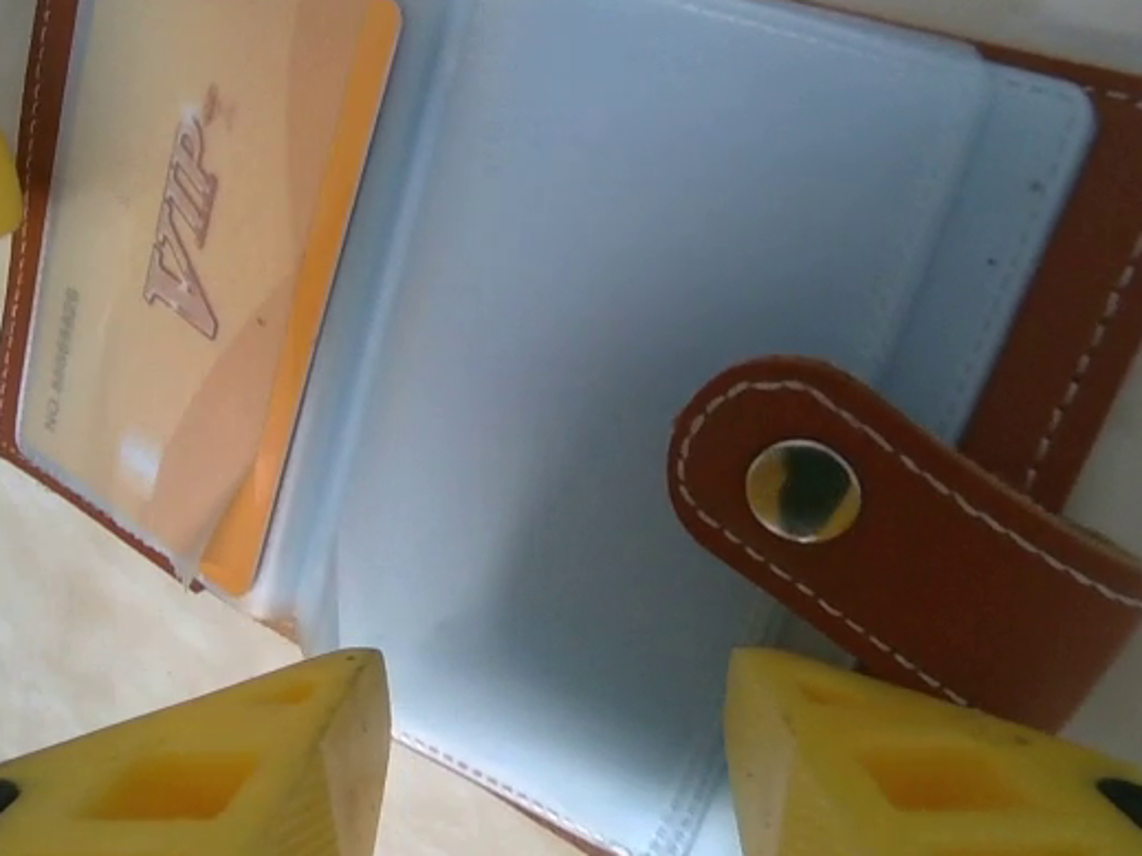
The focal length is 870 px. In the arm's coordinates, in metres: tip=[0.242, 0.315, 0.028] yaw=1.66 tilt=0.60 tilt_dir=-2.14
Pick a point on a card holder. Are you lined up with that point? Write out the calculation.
Card holder: at (623, 766)
Spot straight below the gripper: (589, 662)
Offset right in the picture: about 0.004 m
Offset up in the picture: about -0.012 m
Picture right, in the arm's axes = (cos(yaw), sin(yaw)) = (cos(1.66), sin(1.66)) = (-0.089, 0.996)
Picture up, in the arm's axes = (-sin(yaw), cos(yaw)) = (-0.996, -0.089)
Move = offset right * picture right + offset up * picture up = 0.004 * (-0.089, 0.996) + (-0.012) * (-0.996, -0.089) = (0.012, 0.005) m
Goal = tip + move = (0.242, 0.315) + (0.012, 0.005) = (0.254, 0.320) m
Length of the move = sqrt(0.012^2 + 0.005^2) = 0.013 m
Lined up (within 0.02 m)? 0.013 < 0.02, so yes
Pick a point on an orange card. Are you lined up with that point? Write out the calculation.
Orange card: at (227, 80)
Spot straight below the gripper: (589, 662)
Offset right in the picture: about -0.051 m
Offset up in the picture: about 0.071 m
Picture right, in the arm's axes = (cos(yaw), sin(yaw)) = (cos(1.66), sin(1.66)) = (-0.089, 0.996)
Picture up, in the arm's axes = (-sin(yaw), cos(yaw)) = (-0.996, -0.089)
Move = offset right * picture right + offset up * picture up = -0.051 * (-0.089, 0.996) + 0.071 * (-0.996, -0.089) = (-0.066, -0.057) m
Goal = tip + move = (0.242, 0.315) + (-0.066, -0.057) = (0.176, 0.258) m
Length of the move = sqrt((-0.066)^2 + (-0.057)^2) = 0.087 m
Lined up (within 0.02 m)? 0.087 >= 0.02, so no
